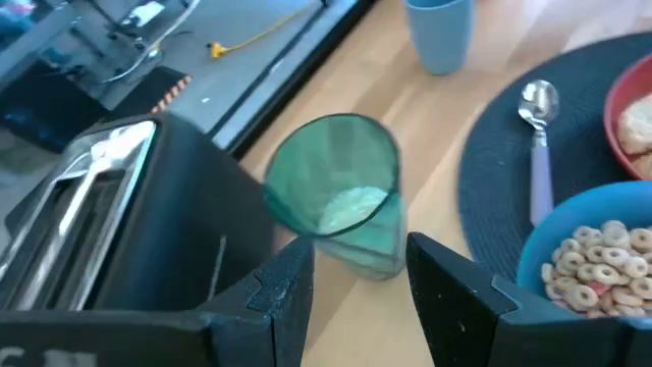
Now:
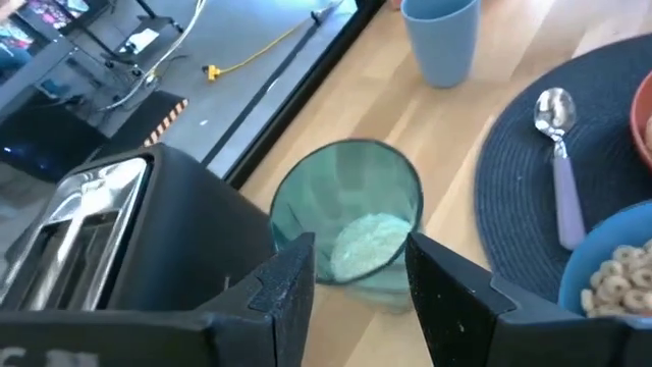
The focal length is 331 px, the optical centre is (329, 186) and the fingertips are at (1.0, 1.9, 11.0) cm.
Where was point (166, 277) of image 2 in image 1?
[169, 232]
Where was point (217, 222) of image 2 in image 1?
[218, 187]
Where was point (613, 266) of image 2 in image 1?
[572, 243]
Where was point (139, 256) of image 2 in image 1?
[144, 212]
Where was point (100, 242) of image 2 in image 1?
[109, 198]
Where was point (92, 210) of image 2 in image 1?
[102, 167]
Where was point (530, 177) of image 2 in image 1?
[510, 163]
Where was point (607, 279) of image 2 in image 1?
[565, 255]
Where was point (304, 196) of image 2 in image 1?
[297, 166]
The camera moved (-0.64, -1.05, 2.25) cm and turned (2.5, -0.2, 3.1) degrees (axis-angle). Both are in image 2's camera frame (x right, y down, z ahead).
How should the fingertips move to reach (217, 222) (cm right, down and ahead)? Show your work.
In image 1: (218, 187)
Lens distortion: small
Corrected for the turn = (218, 187) rotated by (-2.5, 0.2, -3.1) degrees = (220, 207)
Parallax in y = 207 - 222 = -15 px
Pixels from centre = 207 - 186 = 21 px
Depth = (focal length * move down - pixels from centre * move ahead) / parallax = (331 * (-1.05) - 21 * 2.25) / (-15) = (-347.55 - 47.25) / (-15) = -394.8 / (-15) = 26.3 cm
Right of the camera = (x - centre x) * depth / focal length = (217 - 329) * 26.3 / 331 = -8.9 cm
Down from the camera = (y - centre y) * depth / focal length = (222 - 186) * 26.3 / 331 = 2.9 cm
From the fingertips = (right, down, depth) - fingertips = (-8.9, 2.9, 26.3) - (1.0, 1.9, 11.0) = (-9.9, 1.0, 15.3) cm
If I closed now, would that point be between the fingertips? no
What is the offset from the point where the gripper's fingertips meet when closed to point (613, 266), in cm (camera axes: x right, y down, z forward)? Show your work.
In image 1: (572, 243)
Lens distortion: small
Corrected for the turn = (572, 243) rotated by (-2.5, 0.2, -3.1) degrees = (579, 245)
Parallax in x = 579 - 613 = -34 px
Pixels from centre = 579 - 329 = 250 px
Depth = (focal length * move right - pixels from centre * move ahead) / parallax = (331 * (-0.64) - 250 * 2.25) / (-34) = (-211.84 - 562.5) / (-34) = -774.34 / (-34) = 22.8 cm
Right of the camera: about 19.9 cm
Down from the camera: about 5.6 cm
From the fingertips = (right, down, depth) - fingertips = (19.9, 5.6, 22.8) - (1.0, 1.9, 11.0) = (18.9, 3.7, 11.8) cm
If I closed now, would that point be between the fingertips? no
